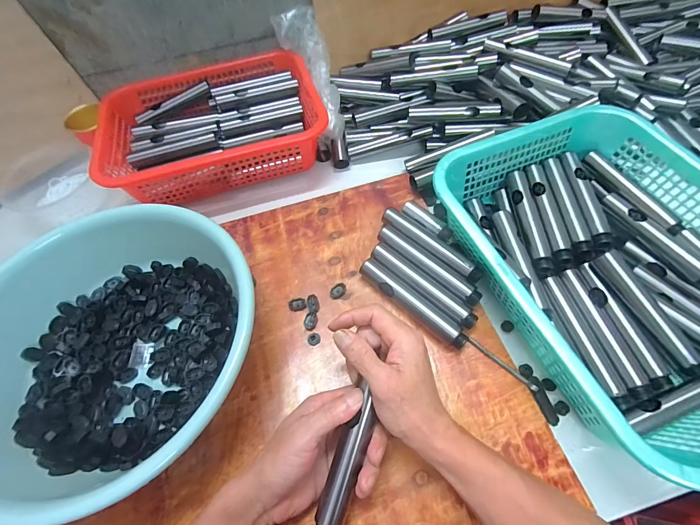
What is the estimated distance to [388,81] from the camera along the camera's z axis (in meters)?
0.596

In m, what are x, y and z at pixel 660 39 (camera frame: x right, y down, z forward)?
(0.560, -0.402, 0.617)

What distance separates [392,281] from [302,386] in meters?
0.161

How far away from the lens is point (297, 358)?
0.401 metres

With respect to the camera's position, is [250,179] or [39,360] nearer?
[39,360]

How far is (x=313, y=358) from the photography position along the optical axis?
398mm

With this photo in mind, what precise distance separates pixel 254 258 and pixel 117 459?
26.1 centimetres

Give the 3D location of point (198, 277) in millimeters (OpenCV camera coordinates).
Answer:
(-198, 19, 448)

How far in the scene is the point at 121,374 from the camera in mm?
394

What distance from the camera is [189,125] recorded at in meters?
0.586

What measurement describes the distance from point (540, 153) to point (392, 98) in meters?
0.258

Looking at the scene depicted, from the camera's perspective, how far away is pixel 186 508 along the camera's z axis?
1.085 feet

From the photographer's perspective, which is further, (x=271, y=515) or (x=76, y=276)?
(x=76, y=276)

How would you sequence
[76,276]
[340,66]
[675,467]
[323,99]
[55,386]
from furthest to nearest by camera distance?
[340,66]
[323,99]
[76,276]
[55,386]
[675,467]

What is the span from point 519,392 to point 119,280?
50.4cm

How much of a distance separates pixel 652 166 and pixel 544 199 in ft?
0.462

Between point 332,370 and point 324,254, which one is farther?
point 324,254

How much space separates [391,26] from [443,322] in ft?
1.770

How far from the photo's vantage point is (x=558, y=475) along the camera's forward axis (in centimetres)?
32.8

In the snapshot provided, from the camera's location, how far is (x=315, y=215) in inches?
19.96

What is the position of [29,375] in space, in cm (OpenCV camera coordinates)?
(-35.7, 12.5, 38.1)

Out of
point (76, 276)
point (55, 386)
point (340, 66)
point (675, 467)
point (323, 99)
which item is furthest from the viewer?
point (340, 66)

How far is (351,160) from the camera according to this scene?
0.567 metres
